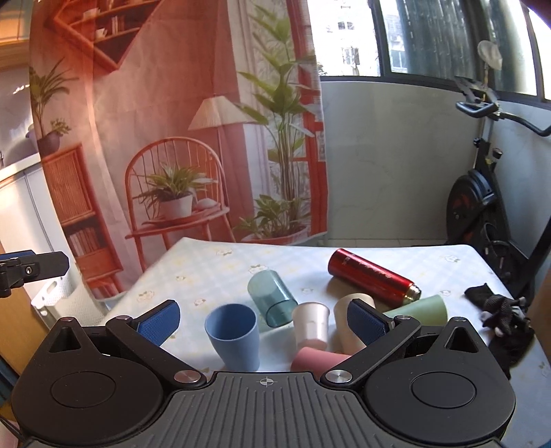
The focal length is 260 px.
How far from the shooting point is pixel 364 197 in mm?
1420

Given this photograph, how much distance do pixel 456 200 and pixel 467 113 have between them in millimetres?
604

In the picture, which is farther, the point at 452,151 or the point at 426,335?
the point at 452,151

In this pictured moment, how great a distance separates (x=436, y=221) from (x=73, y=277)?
2.105 metres

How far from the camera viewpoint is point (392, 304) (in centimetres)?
40.5

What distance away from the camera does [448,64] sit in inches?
40.17

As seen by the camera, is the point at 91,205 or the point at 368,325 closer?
the point at 368,325

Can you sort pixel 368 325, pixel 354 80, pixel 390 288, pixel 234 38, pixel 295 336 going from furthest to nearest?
pixel 354 80 > pixel 234 38 > pixel 390 288 > pixel 295 336 > pixel 368 325

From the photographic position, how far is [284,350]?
385 mm

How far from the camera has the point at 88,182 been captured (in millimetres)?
783

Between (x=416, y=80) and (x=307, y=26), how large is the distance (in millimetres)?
722

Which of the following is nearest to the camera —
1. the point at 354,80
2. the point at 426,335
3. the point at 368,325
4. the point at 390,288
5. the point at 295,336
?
the point at 426,335

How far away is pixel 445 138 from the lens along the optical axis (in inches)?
44.18

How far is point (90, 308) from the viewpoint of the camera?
95.2 cm

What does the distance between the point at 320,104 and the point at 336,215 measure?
701mm

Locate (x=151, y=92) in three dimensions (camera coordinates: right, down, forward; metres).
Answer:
(-0.414, -0.539, 0.752)

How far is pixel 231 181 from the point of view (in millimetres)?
1031

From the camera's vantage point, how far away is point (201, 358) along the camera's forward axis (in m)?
0.382

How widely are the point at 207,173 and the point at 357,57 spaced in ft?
3.683

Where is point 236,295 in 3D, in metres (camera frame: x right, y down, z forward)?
(-0.061, 0.112, 0.517)

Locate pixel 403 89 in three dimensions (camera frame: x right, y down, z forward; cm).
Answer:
(74.6, -82.0, 107.0)

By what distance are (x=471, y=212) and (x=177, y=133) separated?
4.424 ft

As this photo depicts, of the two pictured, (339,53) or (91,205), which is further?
(339,53)
